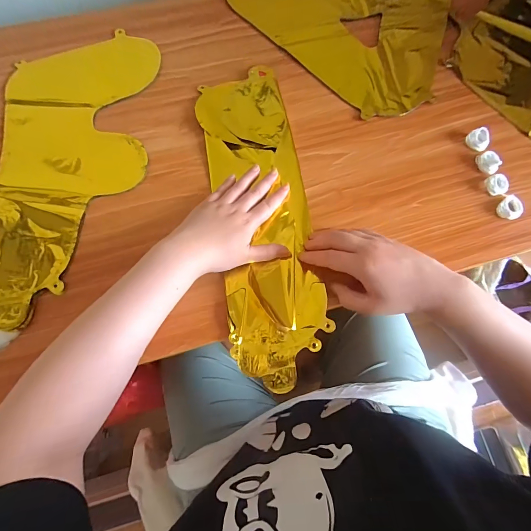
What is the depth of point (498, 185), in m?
0.410
